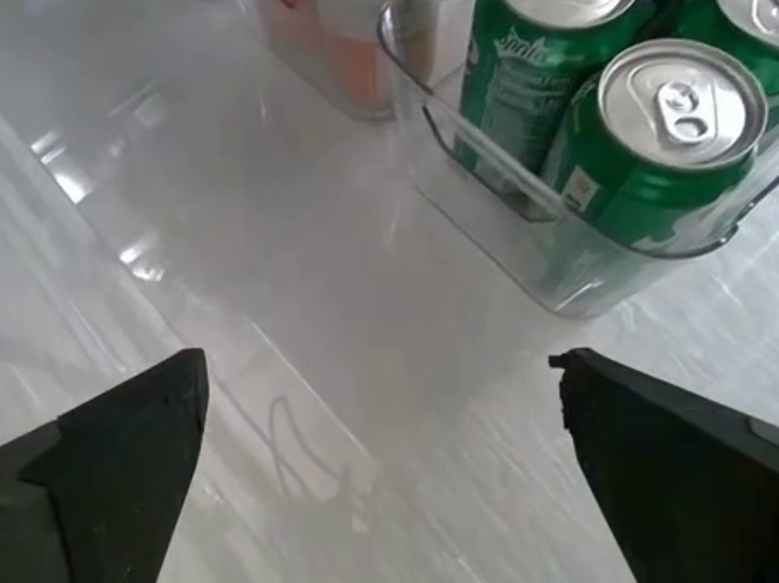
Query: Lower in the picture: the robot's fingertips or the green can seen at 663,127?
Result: In the picture, the robot's fingertips appear lower than the green can seen at 663,127.
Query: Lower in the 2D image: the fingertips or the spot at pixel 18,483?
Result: In the 2D image, the spot at pixel 18,483 appears lower than the fingertips.
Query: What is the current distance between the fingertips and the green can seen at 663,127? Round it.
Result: Close to 6 inches.
